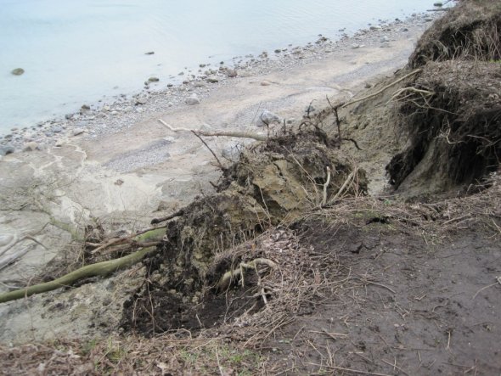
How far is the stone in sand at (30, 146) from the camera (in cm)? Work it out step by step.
Endpoints: (24, 147), (37, 146)
True size ≈ 30.7 cm
Apparent size = √((37 − 24)² + (147 − 146)²) = 13 px
Focal length ≈ 490 px
Distance = focal length × true size ÷ apparent size = 490 × 30.7 ÷ 13 = 1157.2 cm
